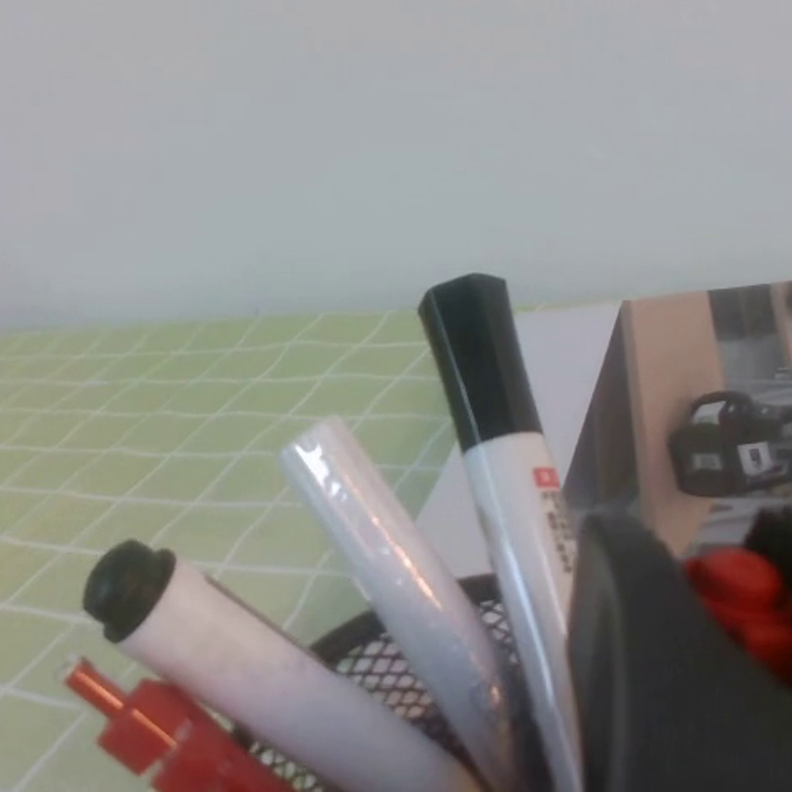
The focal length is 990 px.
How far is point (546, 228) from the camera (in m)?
0.508
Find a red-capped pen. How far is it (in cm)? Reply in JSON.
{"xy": [731, 599], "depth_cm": 9.1}
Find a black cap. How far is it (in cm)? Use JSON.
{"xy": [495, 431], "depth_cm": 16.3}
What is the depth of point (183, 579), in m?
0.133
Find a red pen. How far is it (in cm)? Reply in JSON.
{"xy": [157, 726], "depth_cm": 13.3}
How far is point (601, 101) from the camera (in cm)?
45.5
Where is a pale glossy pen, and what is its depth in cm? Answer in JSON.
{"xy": [372, 545], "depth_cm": 14.6}
